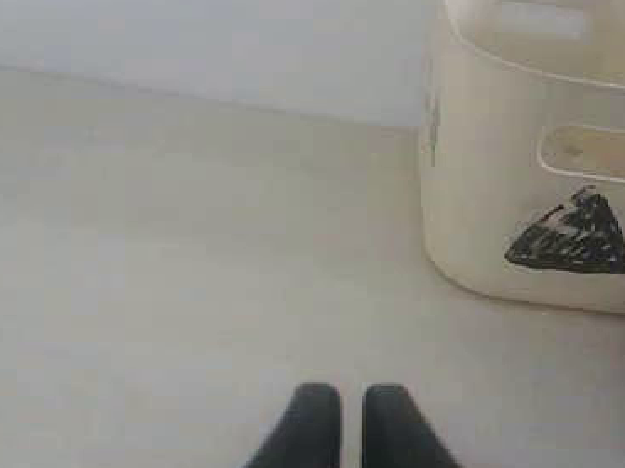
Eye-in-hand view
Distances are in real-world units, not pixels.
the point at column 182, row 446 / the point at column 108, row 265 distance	13.1 cm
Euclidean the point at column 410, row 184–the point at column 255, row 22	15.4 cm
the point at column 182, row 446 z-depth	30.7 cm
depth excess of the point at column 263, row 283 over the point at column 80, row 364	6.8 cm
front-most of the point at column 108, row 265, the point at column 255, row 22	the point at column 108, row 265
